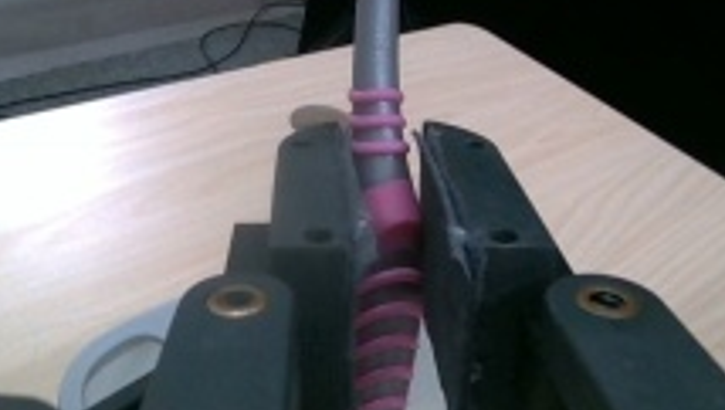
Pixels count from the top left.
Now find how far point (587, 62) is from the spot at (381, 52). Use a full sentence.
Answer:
Going straight from the spot at (381, 52) to point (587, 62) covers 142.5 centimetres.
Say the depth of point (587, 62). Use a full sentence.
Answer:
Point (587, 62) lies at roughly 143.6 centimetres from the camera.
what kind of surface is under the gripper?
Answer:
A light wood-grain tabletop
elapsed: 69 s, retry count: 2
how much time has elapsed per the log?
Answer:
69 s
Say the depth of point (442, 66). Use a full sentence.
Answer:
The range from the camera to point (442, 66) is 61.8 centimetres.
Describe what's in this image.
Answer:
Two dark gripper jaws are on either side of a grey rod-like object with pink rings and bands, above a pale wooden table.
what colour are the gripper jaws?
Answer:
Dark grey, nearly black
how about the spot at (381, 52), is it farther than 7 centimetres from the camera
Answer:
yes
